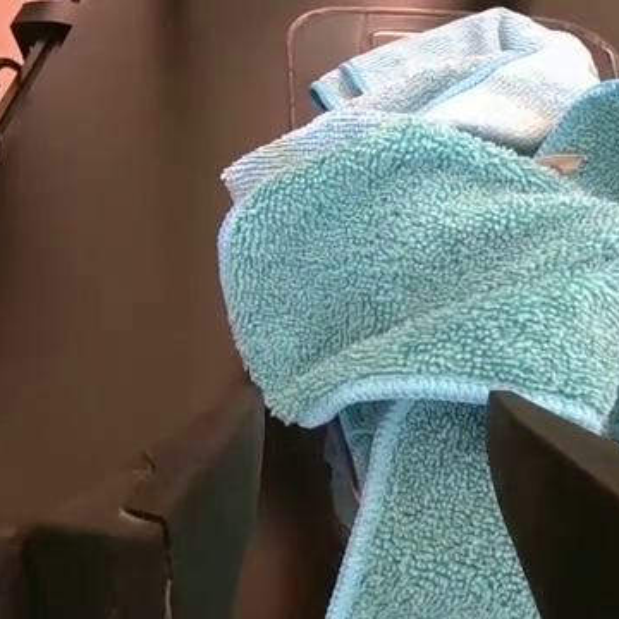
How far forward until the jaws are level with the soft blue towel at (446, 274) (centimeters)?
about 6.0 cm

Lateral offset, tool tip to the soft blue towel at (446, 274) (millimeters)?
right: 24 mm

